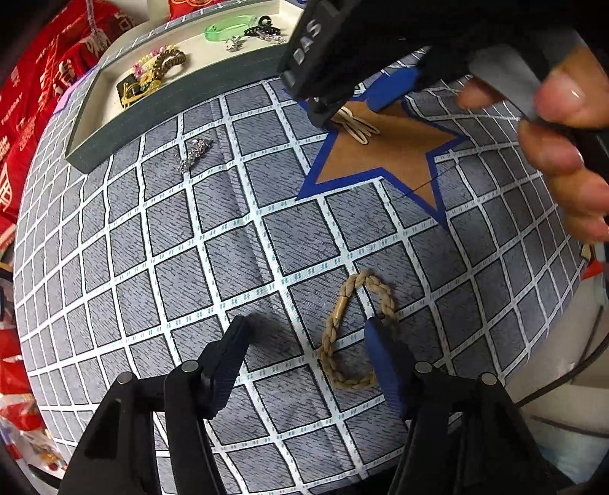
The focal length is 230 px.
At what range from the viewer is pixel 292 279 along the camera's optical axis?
128 mm

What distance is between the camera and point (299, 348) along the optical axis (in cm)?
12.1

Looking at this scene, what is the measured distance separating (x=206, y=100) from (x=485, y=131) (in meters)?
0.270

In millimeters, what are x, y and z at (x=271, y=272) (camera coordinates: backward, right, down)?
(-129, -20, 7)

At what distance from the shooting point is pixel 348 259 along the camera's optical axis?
0.132 meters

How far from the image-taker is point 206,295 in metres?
0.126

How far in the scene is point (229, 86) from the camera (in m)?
0.155

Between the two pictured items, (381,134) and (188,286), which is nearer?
(188,286)

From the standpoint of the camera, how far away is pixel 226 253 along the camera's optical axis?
0.428 ft

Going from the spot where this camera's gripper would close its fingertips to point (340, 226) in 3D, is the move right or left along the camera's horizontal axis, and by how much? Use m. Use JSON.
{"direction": "right", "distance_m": 0.020}

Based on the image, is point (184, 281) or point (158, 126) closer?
point (184, 281)

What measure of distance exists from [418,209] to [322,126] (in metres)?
0.089

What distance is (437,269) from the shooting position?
132mm

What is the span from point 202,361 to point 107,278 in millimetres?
120

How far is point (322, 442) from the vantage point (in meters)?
0.110

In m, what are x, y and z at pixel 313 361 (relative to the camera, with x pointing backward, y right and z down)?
(-0.120, 0.003, 0.055)

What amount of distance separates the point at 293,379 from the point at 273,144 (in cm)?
14.9

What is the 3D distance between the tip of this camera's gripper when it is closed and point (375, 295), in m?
0.042

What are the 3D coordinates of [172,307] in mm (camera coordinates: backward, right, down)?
(-124, -81, 28)

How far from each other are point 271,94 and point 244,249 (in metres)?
0.133

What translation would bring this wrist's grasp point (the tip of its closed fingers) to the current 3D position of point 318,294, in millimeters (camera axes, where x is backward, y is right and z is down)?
(3, 6, -16)

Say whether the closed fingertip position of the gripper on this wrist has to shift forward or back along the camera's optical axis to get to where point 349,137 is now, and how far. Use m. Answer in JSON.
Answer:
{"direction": "forward", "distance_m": 0.019}

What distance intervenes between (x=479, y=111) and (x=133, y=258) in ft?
1.162

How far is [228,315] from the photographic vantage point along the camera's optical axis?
0.124m

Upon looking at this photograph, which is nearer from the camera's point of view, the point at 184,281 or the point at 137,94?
the point at 184,281
